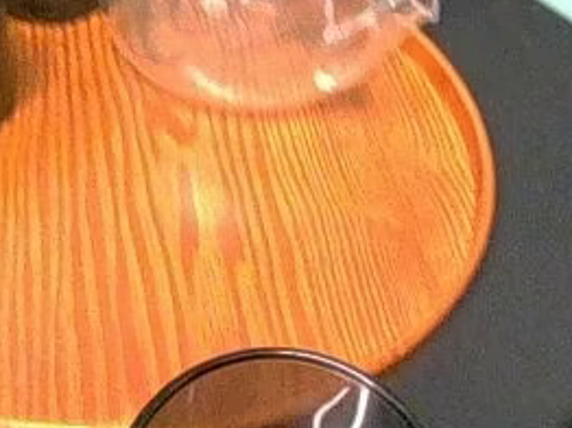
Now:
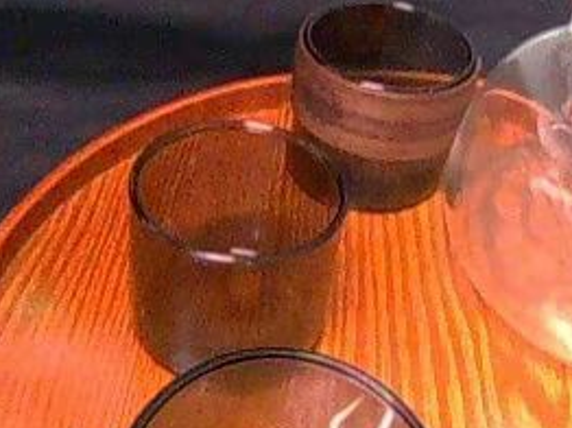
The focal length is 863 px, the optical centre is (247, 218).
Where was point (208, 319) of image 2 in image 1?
out of view
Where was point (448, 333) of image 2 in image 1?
[113, 95]
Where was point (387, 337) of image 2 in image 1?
[67, 103]
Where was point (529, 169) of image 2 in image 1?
out of view
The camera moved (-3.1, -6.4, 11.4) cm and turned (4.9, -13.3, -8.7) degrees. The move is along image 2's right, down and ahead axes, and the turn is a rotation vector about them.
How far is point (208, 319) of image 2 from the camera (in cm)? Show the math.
In image 1: out of view, so can't triangulate
Depth ≈ 25.6 cm
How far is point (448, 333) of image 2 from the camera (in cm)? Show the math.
In image 1: (113, 95)
Lens distortion: small
Corrected for the turn = (113, 95) rotated by (-4.9, 13.3, 8.7) degrees = (328, 167)
Parallax in y = 167 - 333 = -166 px
Pixels from centre = 167 - 218 = -51 px
Depth = (focal length * move down - pixels from centre * move ahead) / parallax = (863 * (-6.4) - (-51) * 11.4) / (-166) = (-5523.2 - (-581.4)) / (-166) = -4941.8 / (-166) = 29.8 cm
